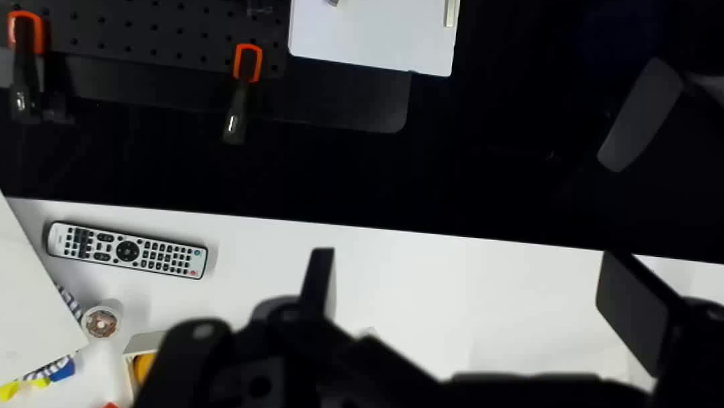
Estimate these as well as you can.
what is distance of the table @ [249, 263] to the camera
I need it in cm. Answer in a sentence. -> In camera coordinates, the table @ [249, 263] has a depth of 73.9 centimetres.
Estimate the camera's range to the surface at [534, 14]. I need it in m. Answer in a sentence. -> Measured from the camera, the surface at [534, 14] is 1.532 metres away.
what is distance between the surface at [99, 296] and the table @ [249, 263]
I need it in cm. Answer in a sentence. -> In the real scene, the surface at [99, 296] and the table @ [249, 263] are separated by 21.0 centimetres, point to point.
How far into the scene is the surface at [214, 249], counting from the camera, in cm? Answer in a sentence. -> The camera sees the surface at [214, 249] at a depth of 72.4 centimetres.
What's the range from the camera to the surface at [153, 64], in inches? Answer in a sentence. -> The surface at [153, 64] sits 21.2 inches from the camera.
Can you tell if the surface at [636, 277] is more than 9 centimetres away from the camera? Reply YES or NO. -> YES.
